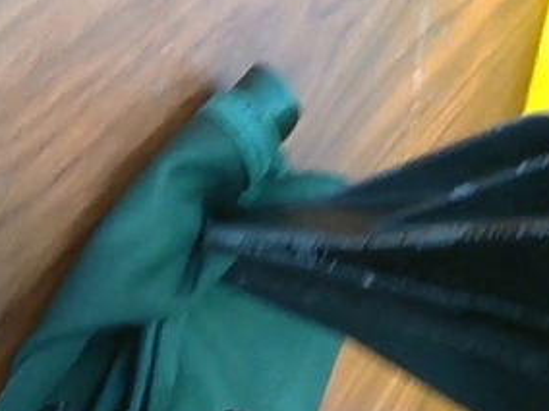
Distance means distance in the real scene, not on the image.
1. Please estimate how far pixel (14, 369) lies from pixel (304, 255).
2.3 inches
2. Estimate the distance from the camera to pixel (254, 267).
6.1 inches
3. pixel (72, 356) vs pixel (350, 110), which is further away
pixel (350, 110)
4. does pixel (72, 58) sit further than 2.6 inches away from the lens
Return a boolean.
true
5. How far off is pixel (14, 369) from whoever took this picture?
5.3 inches
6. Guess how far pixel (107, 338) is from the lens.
5.8 inches
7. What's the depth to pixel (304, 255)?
5.7 inches
